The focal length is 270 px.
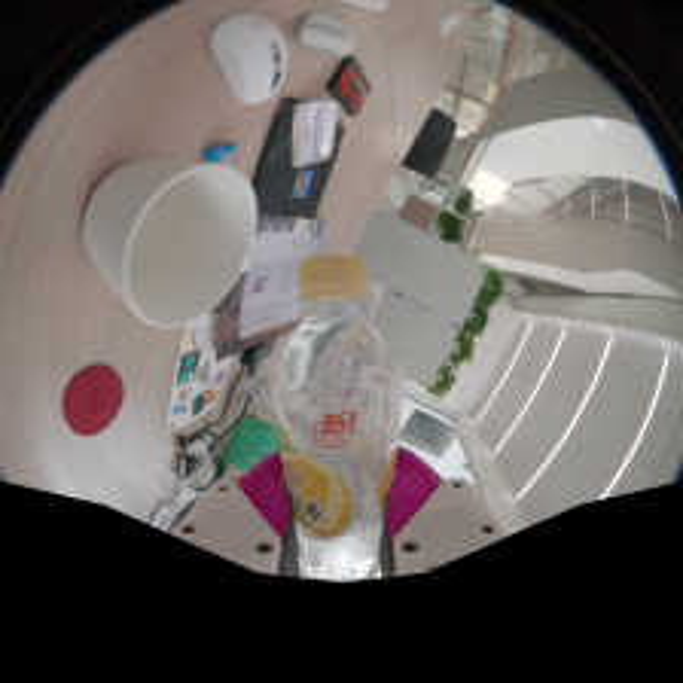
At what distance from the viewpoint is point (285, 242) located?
388 mm

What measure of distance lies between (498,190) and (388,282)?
11.612 ft

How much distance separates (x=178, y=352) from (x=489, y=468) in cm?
773.3

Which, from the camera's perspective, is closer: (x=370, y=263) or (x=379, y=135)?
(x=379, y=135)

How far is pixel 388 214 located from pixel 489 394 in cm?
771.6

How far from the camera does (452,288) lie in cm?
269.0

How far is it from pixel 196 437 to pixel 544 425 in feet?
24.022

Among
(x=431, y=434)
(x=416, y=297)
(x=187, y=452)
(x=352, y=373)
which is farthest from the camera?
(x=431, y=434)

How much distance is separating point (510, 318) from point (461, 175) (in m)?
5.580

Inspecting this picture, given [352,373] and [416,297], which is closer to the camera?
[352,373]

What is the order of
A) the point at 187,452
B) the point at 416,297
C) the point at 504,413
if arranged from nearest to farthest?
the point at 187,452
the point at 416,297
the point at 504,413

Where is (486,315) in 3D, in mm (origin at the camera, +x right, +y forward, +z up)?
(1691, 2793, 288)

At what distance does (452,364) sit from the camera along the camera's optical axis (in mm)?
3004

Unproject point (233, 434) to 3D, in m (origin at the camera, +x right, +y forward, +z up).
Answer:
(-0.285, 0.630, -0.248)

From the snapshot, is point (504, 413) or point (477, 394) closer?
point (504, 413)

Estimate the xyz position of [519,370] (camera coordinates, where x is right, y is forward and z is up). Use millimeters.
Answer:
(5583, 6973, -950)

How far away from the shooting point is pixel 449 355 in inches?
117.22

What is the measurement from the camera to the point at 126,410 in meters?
0.223

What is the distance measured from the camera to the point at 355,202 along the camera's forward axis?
62.5 centimetres

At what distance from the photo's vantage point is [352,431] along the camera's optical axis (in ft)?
0.320

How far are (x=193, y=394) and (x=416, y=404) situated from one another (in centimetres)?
851.5

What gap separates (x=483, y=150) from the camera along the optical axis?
114.83 inches

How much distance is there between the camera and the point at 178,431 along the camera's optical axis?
14.16 inches
